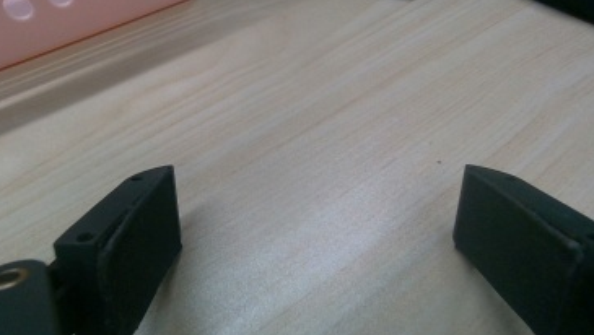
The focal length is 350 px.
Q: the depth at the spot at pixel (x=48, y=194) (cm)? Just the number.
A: 10.6
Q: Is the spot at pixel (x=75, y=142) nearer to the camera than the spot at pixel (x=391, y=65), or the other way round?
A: spot at pixel (x=75, y=142)
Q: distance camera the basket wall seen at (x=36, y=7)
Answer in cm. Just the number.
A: 12.7
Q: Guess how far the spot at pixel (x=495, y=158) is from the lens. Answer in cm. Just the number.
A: 12.2
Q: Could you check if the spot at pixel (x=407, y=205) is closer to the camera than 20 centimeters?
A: Yes
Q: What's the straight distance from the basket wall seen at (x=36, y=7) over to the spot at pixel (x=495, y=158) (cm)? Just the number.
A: 17.6
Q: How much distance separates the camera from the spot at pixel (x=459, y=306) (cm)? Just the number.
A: 9.4
